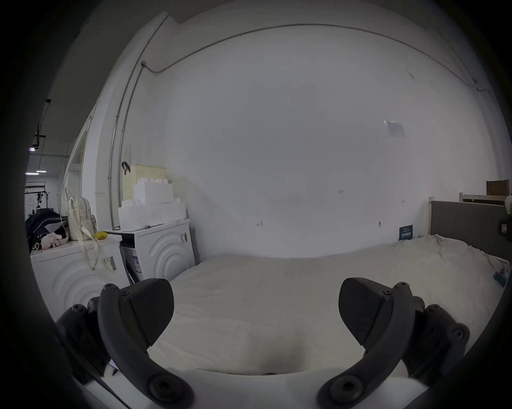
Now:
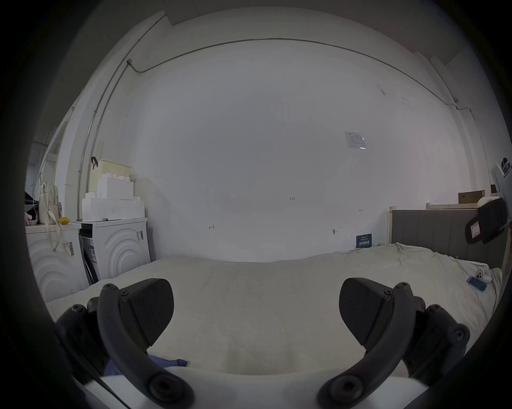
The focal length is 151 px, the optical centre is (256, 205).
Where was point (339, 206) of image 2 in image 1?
[384, 198]
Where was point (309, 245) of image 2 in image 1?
[356, 238]
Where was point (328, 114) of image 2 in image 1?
[366, 103]
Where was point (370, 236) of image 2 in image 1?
[411, 227]
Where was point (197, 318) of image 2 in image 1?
[270, 325]
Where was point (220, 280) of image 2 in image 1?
[278, 280]
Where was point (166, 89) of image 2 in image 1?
[191, 85]
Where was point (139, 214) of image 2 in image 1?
[180, 215]
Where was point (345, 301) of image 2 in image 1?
on the gripper
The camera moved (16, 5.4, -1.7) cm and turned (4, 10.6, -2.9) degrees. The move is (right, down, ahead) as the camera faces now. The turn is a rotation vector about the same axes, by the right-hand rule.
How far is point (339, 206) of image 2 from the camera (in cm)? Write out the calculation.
Same point in image 1: (384, 198)
Lens distortion: too large to triangulate
Estimated depth ~ 112.0 cm
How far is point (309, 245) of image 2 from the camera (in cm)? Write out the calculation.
Same point in image 1: (356, 238)
Lens distortion: too large to triangulate
Estimated depth ~ 112.3 cm
